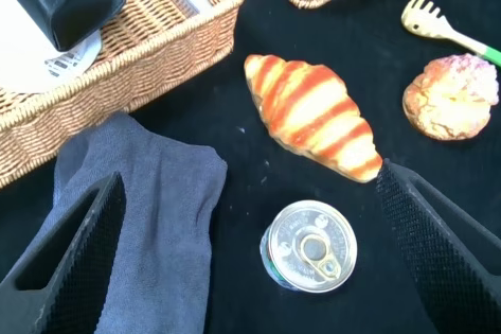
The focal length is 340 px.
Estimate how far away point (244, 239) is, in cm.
27.6
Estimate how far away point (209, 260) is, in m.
0.257
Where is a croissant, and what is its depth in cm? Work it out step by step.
Pixel: (318, 126)
Edges: (276, 56), (348, 177)
Size in pixels = √((348 - 276)² + (177 - 56)²) = 141 px
Physical size ≈ 12.4 cm
Distance from the camera = focal length · physical size / size in pixels = 340 · 12.4 / 141 = 29.9 cm
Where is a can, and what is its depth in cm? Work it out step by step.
Pixel: (308, 242)
Edges: (308, 200), (308, 292)
Size in pixels = 292 - 200 = 92 px
Physical size ≈ 6.6 cm
Distance from the camera = focal length · physical size / size in pixels = 340 · 6.6 / 92 = 24.4 cm
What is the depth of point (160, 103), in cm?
30.6
